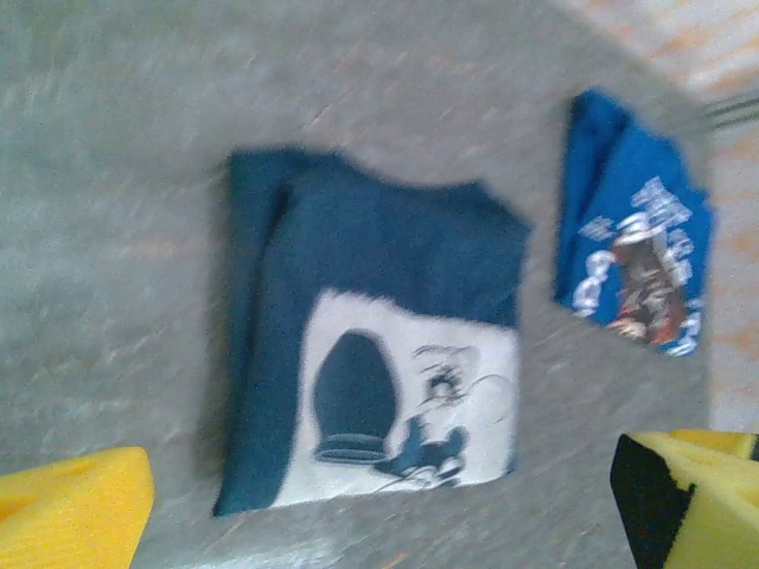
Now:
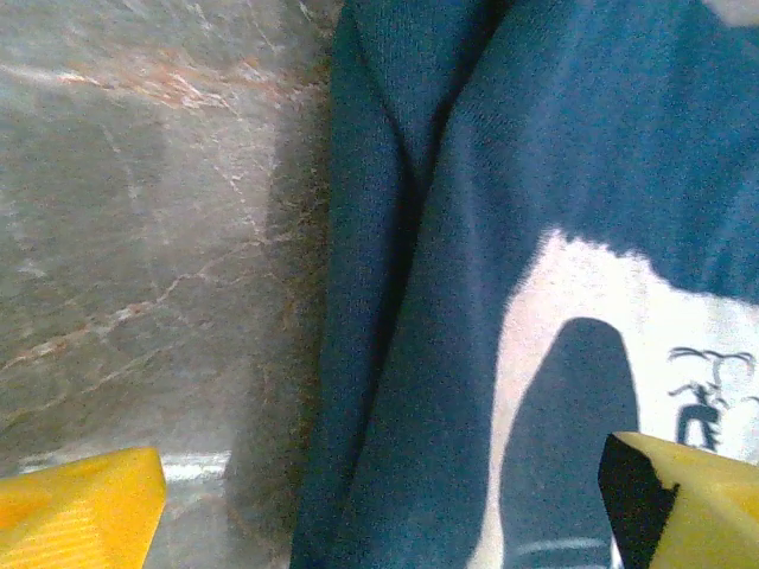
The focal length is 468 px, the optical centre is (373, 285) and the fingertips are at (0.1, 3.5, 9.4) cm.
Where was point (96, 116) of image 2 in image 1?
[132, 265]
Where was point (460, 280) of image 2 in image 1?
[276, 309]
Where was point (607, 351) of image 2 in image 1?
[374, 346]
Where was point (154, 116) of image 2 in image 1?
[155, 262]
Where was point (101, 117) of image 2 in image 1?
[134, 265]
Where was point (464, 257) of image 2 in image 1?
[277, 303]
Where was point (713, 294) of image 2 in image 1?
[442, 315]
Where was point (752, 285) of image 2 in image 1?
[467, 309]
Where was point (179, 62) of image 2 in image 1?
[165, 240]
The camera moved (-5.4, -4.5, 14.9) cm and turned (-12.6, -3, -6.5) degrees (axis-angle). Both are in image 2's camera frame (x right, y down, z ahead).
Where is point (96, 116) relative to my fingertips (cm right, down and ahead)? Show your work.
In image 1: (132, 265)
Lens distortion: too large to triangulate
Estimated depth ≈ 9.2 cm
Right of the camera = (x − centre x) × depth ÷ focal length = (96 − 373) × 9.2 ÷ 468 = -5.4 cm
Down from the camera = (y − centre y) × depth ÷ focal length = (116 − 285) × 9.2 ÷ 468 = -3.3 cm
Offset = (right, down, depth) − fingertips = (-5.4, -3.3, 9.2) − (0.1, 3.5, 9.4) = (-5.5, -6.8, -0.2) cm
Would closing now pinch that exact spot? no
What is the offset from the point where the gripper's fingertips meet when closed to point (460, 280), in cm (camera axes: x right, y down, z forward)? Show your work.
In image 1: (276, 309)
Lens distortion: small
Without the rotation = (276, 309) rotated by (12.6, 3, 6.5) degrees = (304, 196)
Parallax in x = 304 − 460 = -156 px
Pixels from centre = 304 − 373 = -69 px
Depth = (focal length × move right − pixels from centre × move ahead) ÷ parallax = (468 × (-5.4) − (-69) × 14.9) ÷ (-156) = (-2527.2 − (-1028.1)) ÷ (-156) = -1499.1 ÷ (-156) = 9.6 cm
Right of the camera = (x − centre x) × depth ÷ focal length = (460 − 373) × 9.6 ÷ 468 = 1.8 cm
Down from the camera = (y − centre y) × depth ÷ focal length = (280 − 285) × 9.6 ÷ 468 = -0.1 cm
Offset = (right, down, depth) − fingertips = (1.8, -0.1, 9.6) − (0.1, 3.5, 9.4) = (1.7, -3.6, 0.2) cm
Would closing now pinch that exact spot? no
